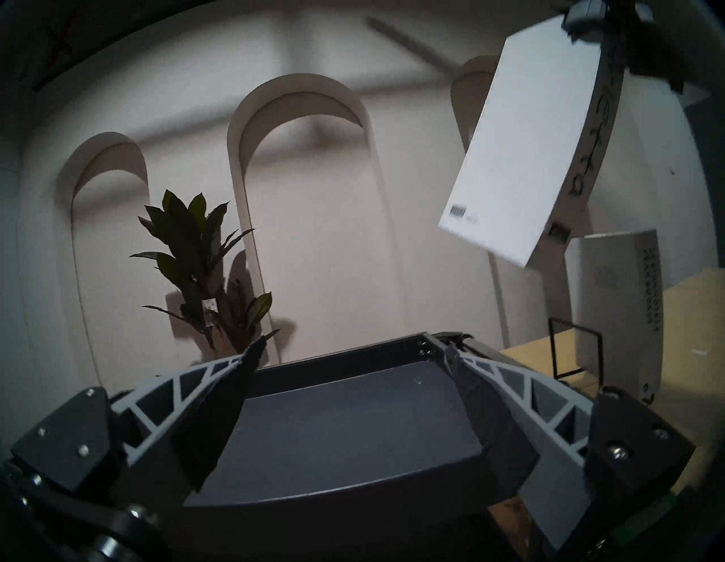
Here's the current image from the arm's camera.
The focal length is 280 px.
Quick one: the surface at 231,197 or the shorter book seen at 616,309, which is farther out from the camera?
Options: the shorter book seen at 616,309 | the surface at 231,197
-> the surface at 231,197
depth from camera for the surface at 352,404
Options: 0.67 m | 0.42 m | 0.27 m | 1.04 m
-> 0.42 m
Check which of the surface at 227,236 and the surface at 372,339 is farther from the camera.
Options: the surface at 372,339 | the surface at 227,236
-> the surface at 372,339
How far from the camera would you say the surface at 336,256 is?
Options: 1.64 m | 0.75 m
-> 1.64 m
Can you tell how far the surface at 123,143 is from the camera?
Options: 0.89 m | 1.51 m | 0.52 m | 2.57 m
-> 1.51 m
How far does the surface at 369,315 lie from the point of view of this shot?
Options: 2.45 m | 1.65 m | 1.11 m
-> 1.65 m
